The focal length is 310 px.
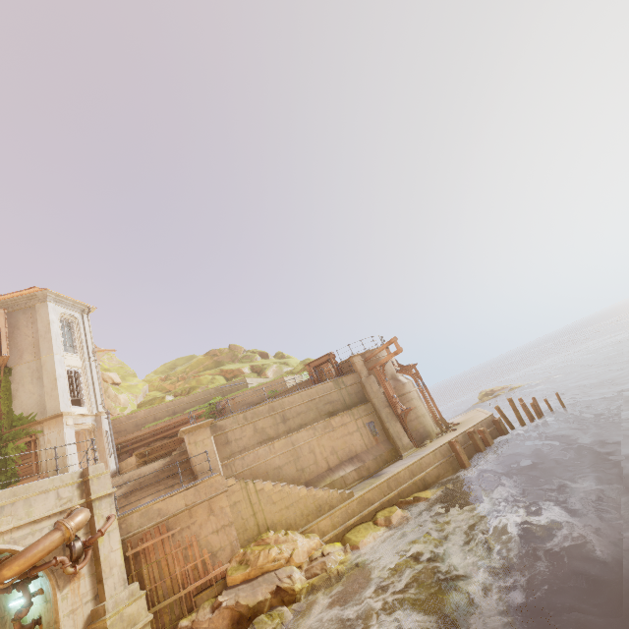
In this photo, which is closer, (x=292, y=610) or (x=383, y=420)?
(x=292, y=610)

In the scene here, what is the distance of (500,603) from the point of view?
751 centimetres

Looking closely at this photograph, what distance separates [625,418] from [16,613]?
2642 centimetres

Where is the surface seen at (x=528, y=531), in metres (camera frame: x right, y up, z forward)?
(6.60, -6.69, 9.70)

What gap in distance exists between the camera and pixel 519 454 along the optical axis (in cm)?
1870

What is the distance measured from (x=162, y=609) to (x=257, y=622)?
3281 millimetres

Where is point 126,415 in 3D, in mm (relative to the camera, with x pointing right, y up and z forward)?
(-14091, -7542, 23547)

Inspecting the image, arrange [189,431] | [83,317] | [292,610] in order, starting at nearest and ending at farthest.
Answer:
[292,610]
[189,431]
[83,317]

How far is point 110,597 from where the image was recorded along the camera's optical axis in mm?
9609

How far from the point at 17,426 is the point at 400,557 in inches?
829

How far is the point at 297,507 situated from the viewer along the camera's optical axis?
13594mm

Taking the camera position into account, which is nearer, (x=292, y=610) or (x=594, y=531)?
(x=594, y=531)

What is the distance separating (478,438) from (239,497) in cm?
1388

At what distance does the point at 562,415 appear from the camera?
2286cm

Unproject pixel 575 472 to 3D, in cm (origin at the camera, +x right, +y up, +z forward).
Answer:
(1116, -675, 1345)

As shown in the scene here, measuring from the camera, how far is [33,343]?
19812 millimetres

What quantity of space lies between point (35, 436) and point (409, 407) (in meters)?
21.8

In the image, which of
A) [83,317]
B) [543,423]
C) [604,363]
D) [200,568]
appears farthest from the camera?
[604,363]

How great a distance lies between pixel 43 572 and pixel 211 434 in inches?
288

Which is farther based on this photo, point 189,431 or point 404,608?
point 189,431

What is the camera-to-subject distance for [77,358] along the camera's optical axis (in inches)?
851

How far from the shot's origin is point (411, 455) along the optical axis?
1866 centimetres

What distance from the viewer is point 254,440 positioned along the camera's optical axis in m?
16.9
